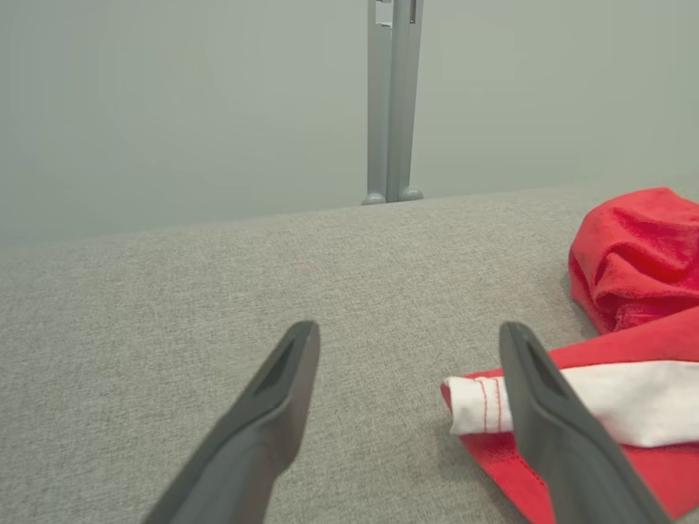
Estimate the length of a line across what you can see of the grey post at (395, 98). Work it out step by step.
Physical size ≈ 7.1 cm
Opposite edges: (367, 98), (416, 98)
Size in pixels = 416 − 367 = 49 px
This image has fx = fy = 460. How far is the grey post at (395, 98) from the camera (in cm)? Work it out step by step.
Distance from the camera = focal length × physical size / size in pixels = 460 × 7.1 / 49 = 66.7 cm
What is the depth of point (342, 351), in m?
0.222
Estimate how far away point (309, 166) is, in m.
0.634
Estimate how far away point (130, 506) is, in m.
0.156
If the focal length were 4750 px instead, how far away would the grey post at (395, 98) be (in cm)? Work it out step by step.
Distance from the camera = focal length × physical size / size in pixels = 4750 × 7.1 / 49 = 688.3 cm
